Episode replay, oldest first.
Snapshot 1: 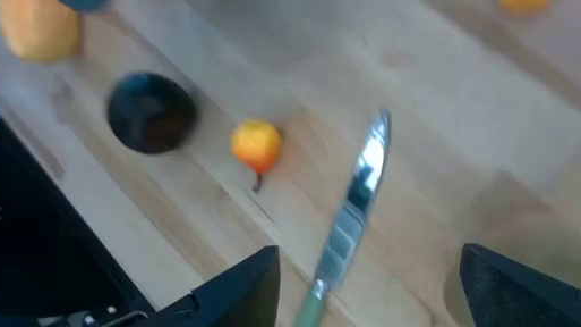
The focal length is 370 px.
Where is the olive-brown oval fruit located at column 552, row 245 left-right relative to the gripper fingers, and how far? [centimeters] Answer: right: 9.7 centimeters
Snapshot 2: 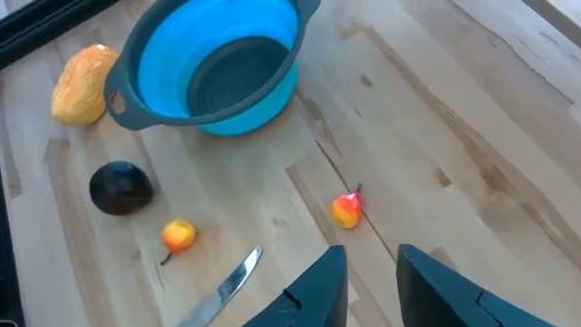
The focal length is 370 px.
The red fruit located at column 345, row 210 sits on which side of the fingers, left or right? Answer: left
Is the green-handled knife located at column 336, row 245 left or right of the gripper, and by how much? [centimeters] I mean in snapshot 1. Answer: left: 1.6 centimeters
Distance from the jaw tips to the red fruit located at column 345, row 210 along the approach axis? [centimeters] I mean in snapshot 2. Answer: 22.0 centimeters
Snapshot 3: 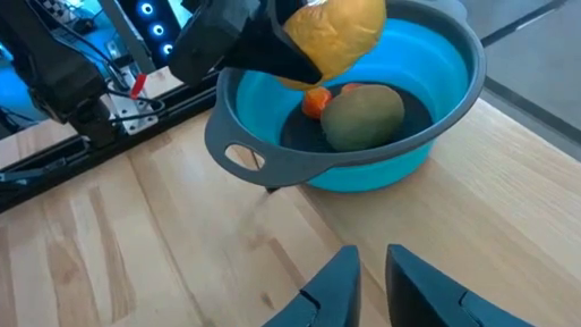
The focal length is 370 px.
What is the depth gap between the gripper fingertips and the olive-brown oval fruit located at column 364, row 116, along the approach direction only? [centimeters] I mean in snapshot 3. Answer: 19.7 centimeters
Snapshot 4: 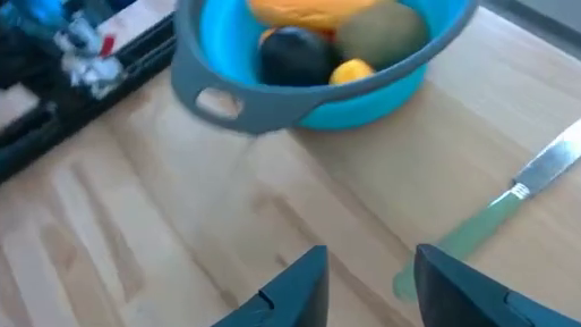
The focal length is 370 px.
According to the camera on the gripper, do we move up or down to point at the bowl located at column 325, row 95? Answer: up
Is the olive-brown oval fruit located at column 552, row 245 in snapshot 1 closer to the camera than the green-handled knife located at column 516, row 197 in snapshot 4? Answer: yes
